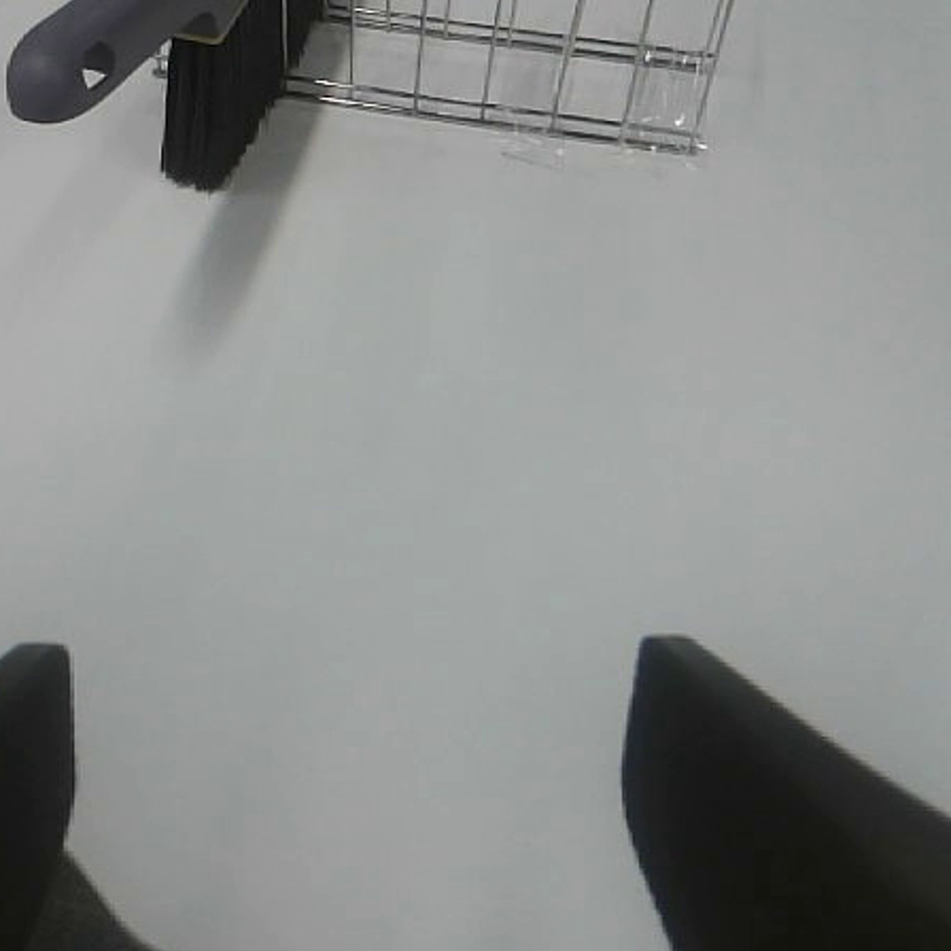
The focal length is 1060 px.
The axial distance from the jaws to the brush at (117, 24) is 0.269 m.
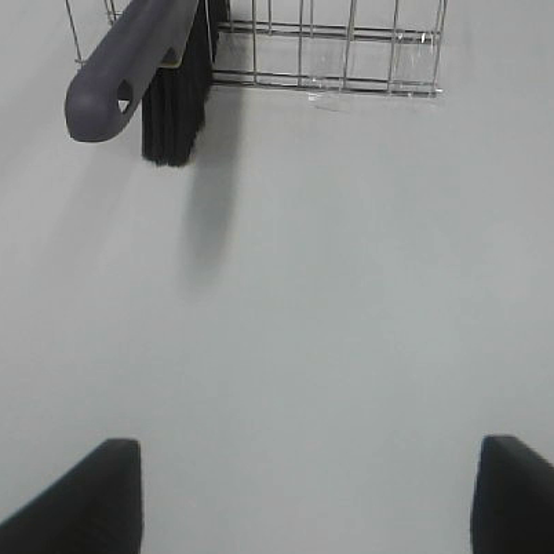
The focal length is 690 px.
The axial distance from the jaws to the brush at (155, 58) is 0.318 m.
